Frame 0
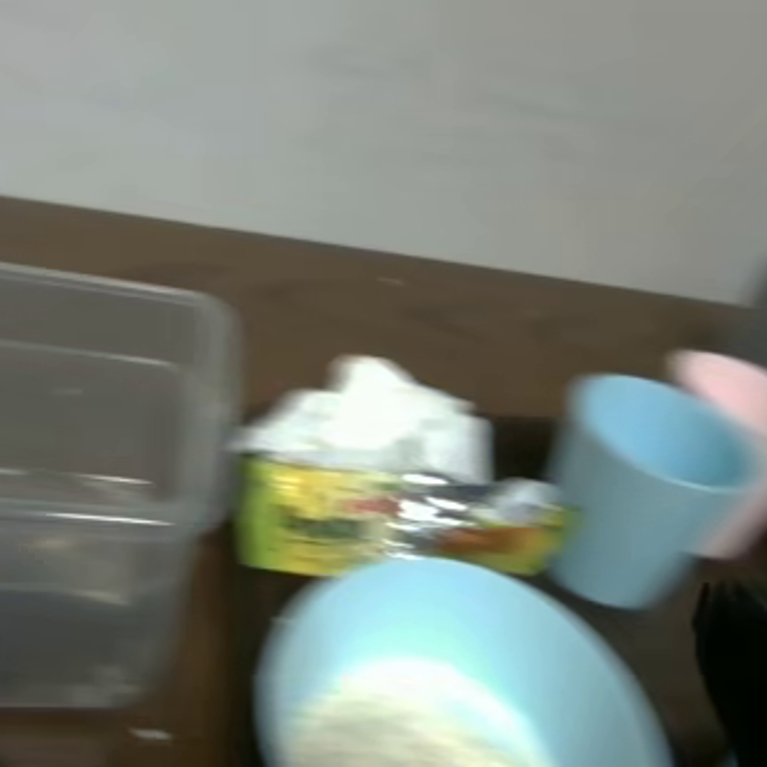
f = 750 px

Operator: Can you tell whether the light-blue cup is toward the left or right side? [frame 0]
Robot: right
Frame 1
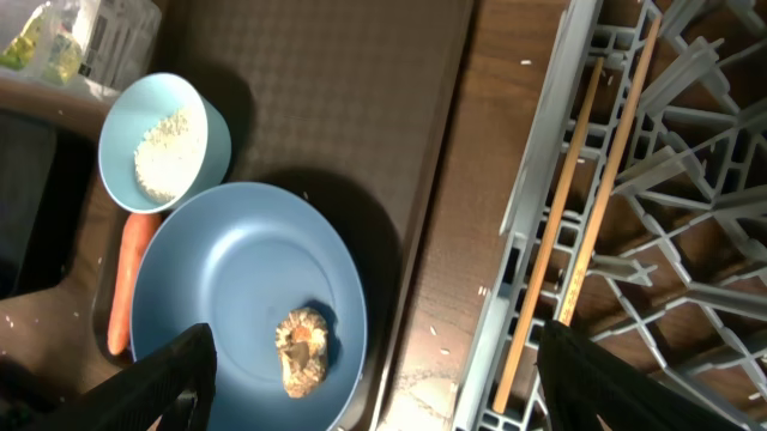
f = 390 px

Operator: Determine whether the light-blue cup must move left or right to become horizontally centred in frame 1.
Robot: right
